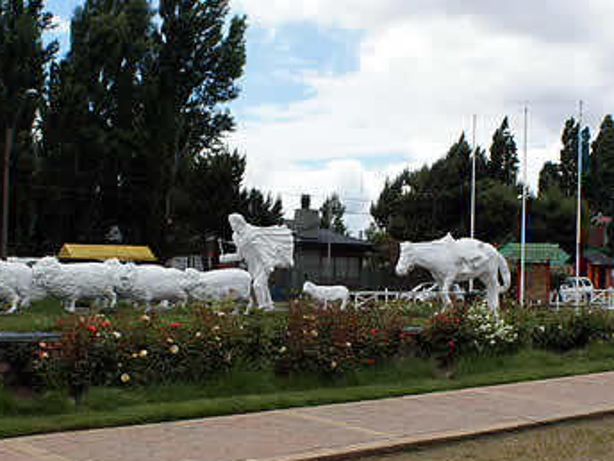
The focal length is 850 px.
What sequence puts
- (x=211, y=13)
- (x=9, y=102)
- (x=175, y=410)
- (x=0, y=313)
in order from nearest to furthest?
(x=175, y=410) < (x=0, y=313) < (x=9, y=102) < (x=211, y=13)

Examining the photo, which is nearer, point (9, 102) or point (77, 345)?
point (77, 345)

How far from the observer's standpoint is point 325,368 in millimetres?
11182

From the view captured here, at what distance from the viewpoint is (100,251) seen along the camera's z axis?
36.8 metres

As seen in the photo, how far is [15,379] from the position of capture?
925 centimetres

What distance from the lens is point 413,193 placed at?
166 ft

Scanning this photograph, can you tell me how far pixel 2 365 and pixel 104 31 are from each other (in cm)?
3134

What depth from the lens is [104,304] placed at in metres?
18.0

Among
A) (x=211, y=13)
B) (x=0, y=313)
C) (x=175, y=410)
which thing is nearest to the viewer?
(x=175, y=410)

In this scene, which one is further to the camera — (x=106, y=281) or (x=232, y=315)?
(x=106, y=281)

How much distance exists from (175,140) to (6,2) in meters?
9.55

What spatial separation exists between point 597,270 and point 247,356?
42842mm

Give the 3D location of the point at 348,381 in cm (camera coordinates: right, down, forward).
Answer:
(56, 203, 1138)

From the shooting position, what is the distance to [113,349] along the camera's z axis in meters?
9.70

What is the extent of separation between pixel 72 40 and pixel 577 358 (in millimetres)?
30893

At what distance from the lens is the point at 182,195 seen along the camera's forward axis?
149ft

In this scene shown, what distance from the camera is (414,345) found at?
1285cm

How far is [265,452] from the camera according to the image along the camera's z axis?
737 centimetres

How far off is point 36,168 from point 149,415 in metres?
30.7

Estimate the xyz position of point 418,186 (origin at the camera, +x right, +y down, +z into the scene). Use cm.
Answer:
(664, -259, 5094)

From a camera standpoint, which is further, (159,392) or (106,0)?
(106,0)

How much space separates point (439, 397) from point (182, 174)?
110 ft

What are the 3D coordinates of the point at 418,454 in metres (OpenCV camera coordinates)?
(1.03, 2.07, 7.77)
